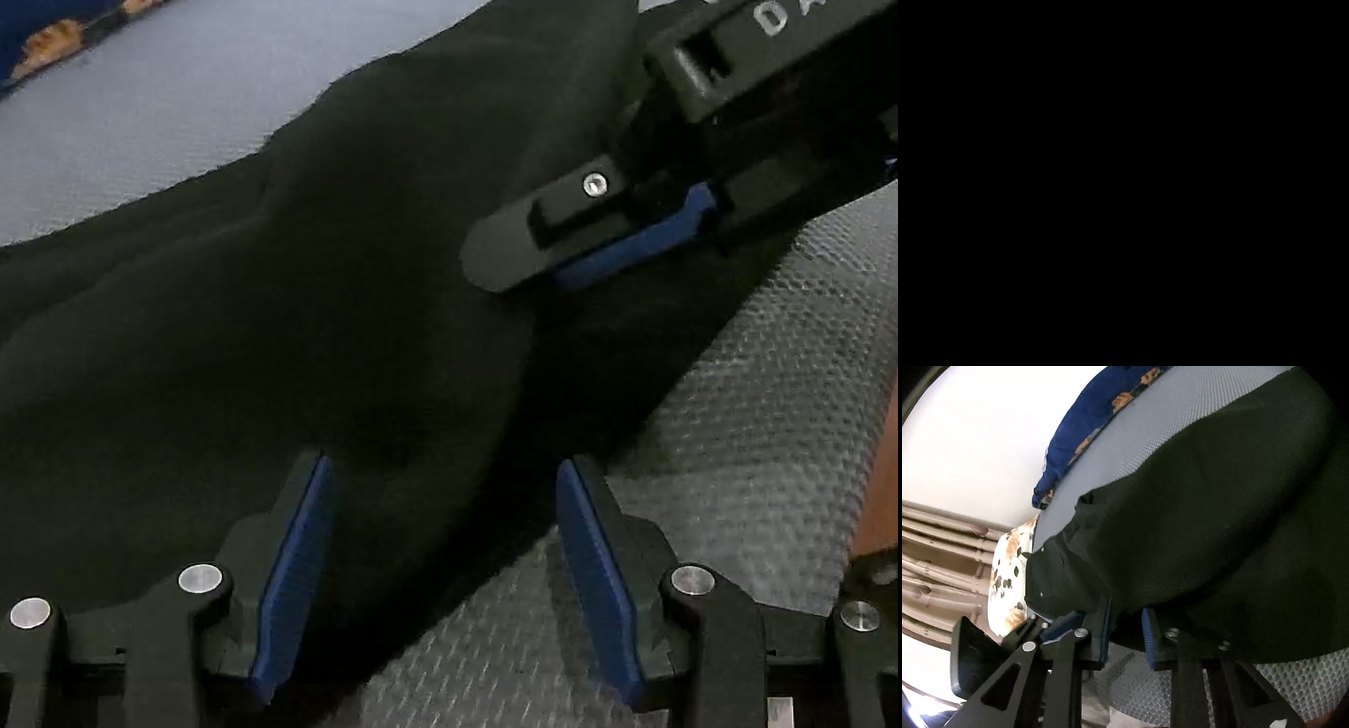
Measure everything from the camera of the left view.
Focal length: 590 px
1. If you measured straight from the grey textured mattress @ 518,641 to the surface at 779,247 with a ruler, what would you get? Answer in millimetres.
182 millimetres
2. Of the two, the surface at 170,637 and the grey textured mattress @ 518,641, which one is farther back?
the grey textured mattress @ 518,641
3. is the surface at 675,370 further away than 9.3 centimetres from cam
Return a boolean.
true
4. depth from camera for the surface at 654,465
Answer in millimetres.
170 millimetres
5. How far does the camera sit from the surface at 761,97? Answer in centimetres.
8.1 centimetres
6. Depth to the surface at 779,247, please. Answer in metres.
0.214 metres
